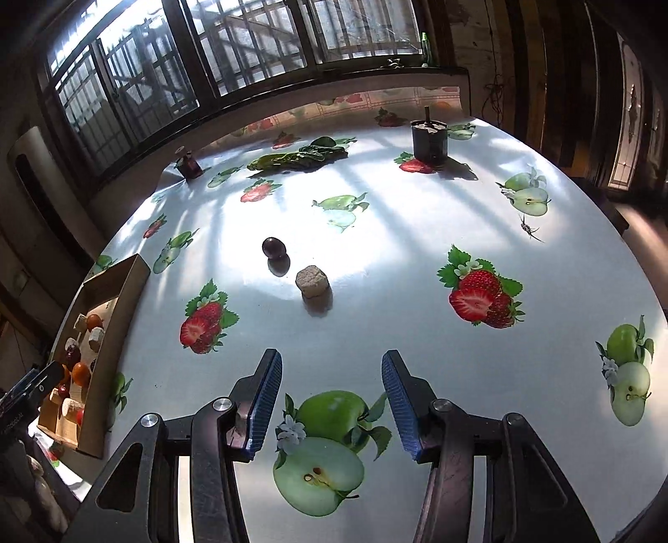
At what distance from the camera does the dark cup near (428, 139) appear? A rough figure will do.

approximately 0.32 meters

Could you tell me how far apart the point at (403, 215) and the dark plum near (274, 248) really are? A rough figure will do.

approximately 0.15 meters

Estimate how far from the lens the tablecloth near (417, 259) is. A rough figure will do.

approximately 0.23 meters

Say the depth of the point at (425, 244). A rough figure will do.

approximately 0.24 meters

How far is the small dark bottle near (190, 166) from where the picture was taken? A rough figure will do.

approximately 0.59 meters

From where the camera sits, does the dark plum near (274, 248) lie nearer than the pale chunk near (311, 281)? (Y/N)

N

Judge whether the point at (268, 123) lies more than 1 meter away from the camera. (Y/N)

N

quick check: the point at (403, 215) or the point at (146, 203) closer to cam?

the point at (403, 215)

